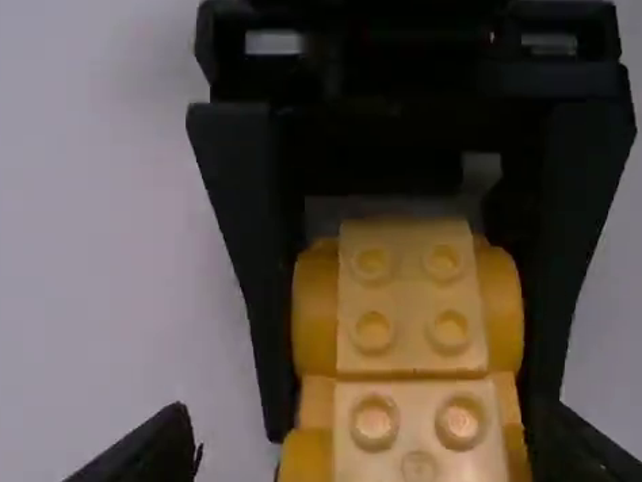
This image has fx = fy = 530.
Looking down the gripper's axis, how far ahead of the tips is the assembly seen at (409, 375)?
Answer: 13mm.
